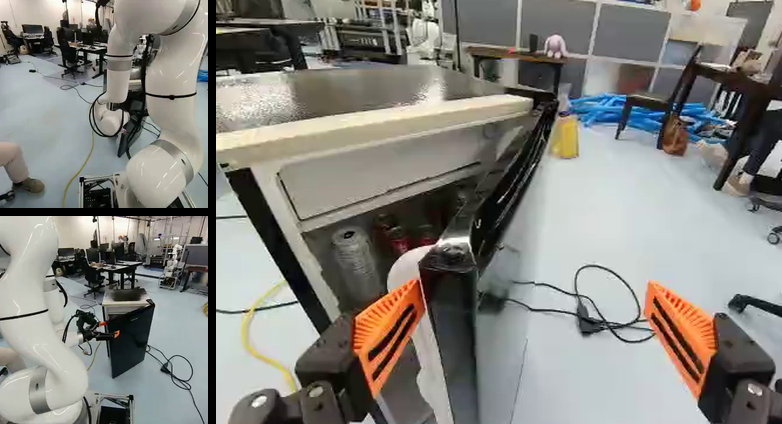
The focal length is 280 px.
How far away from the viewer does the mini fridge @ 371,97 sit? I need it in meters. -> 0.453 metres.
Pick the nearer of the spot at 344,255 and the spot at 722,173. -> The spot at 344,255.
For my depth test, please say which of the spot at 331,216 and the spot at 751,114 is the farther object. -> The spot at 751,114.
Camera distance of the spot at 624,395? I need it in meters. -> 0.798 metres.
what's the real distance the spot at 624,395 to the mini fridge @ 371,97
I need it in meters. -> 1.001 metres.
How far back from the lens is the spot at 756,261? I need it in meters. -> 1.326 metres.
